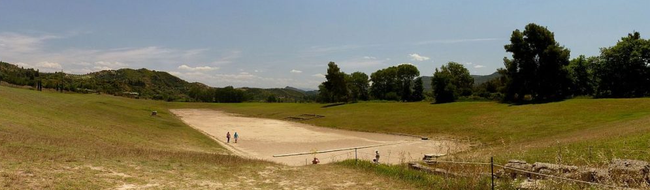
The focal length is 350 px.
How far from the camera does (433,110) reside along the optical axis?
5844 centimetres

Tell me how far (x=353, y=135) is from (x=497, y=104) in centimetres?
2910

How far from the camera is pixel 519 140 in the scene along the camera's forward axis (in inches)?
1163

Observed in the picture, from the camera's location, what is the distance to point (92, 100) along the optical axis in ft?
215

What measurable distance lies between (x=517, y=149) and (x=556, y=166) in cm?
1169

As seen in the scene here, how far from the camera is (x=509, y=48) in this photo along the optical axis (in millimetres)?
60498

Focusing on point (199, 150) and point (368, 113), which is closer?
point (199, 150)

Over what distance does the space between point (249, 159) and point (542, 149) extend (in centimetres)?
1576

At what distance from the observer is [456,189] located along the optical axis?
10.0 m

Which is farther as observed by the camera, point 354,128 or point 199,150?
point 354,128

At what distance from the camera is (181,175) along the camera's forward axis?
1255 cm

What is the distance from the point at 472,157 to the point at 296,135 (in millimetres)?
26644

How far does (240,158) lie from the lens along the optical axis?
62.7ft

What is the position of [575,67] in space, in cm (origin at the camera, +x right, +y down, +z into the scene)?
(4418, -478, 6291)

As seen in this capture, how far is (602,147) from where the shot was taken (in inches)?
663

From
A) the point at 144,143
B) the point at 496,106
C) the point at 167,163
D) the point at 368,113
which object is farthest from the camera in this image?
the point at 368,113

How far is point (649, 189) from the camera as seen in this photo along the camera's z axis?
8291mm

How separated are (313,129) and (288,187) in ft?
127

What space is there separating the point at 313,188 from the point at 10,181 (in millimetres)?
8104

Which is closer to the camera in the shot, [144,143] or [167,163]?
[167,163]

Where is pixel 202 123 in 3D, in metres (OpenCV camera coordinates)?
(-20.48, 4.73, 58.60)

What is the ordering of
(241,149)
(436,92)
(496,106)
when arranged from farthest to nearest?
(436,92)
(496,106)
(241,149)

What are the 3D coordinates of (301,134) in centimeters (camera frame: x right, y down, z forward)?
(-296, 494, 4401)
